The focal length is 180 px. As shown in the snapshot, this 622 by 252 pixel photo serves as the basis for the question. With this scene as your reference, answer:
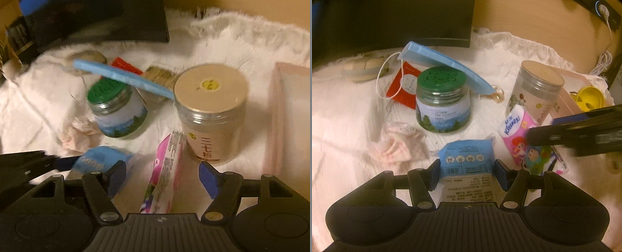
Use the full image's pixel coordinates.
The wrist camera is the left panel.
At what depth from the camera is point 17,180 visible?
137mm

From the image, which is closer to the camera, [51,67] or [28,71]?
[51,67]

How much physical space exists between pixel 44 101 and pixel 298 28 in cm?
63.1

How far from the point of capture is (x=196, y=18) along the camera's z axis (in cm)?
30.3

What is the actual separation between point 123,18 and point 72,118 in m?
0.224

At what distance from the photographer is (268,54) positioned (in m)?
0.257

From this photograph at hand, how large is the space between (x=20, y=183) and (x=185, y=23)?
36.5 cm

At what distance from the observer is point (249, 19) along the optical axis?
23.5 cm

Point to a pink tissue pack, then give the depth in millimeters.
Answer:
(164, 176), 172 millimeters

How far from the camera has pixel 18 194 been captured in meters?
0.127

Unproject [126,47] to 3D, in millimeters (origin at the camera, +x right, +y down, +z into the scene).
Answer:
(-68, -183, 380)

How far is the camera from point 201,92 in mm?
168

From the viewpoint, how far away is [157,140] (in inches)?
10.57

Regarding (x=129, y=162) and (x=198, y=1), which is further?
(x=198, y=1)

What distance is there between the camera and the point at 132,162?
257 millimetres

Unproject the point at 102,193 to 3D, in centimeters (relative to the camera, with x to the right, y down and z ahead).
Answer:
(-2.4, 3.0, 7.3)

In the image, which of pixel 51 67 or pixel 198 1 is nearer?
pixel 198 1

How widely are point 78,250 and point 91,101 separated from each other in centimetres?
23.1
